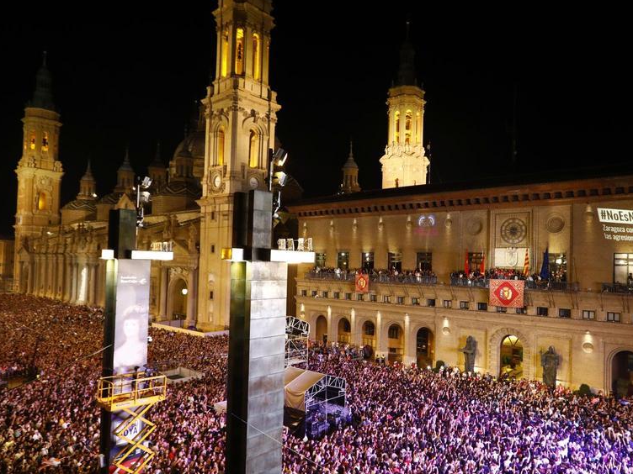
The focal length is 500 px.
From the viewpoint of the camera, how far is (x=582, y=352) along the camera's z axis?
29.1 m

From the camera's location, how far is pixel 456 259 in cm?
3795

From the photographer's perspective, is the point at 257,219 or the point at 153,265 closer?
the point at 257,219

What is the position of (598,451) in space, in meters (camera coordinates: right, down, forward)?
(10.03, 7.68, 16.60)

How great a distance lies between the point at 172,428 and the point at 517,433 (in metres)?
13.1

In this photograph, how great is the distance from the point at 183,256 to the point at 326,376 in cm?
4008

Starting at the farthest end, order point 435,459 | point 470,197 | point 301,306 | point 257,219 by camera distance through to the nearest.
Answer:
1. point 301,306
2. point 470,197
3. point 435,459
4. point 257,219

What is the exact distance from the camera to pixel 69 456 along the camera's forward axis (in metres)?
17.0

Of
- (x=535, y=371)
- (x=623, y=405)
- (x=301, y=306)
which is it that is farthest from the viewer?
(x=301, y=306)

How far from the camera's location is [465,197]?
37060 mm

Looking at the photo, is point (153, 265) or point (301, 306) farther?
point (153, 265)

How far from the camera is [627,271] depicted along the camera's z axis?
29140mm

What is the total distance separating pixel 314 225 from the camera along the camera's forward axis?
4979 cm

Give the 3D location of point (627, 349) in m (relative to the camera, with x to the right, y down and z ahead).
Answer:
(18.26, 6.61, 27.24)

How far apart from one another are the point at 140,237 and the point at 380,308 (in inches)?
1533

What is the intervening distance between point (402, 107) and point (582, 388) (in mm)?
40530

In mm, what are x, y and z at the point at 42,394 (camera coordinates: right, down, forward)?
(-11731, 6866, 23217)

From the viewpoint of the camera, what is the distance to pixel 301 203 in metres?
51.2

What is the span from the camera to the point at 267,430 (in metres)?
10.5

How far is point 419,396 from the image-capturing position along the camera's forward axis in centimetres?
2392

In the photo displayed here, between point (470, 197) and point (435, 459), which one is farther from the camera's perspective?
point (470, 197)

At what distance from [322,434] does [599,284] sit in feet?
67.6

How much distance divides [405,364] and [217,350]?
14244 millimetres
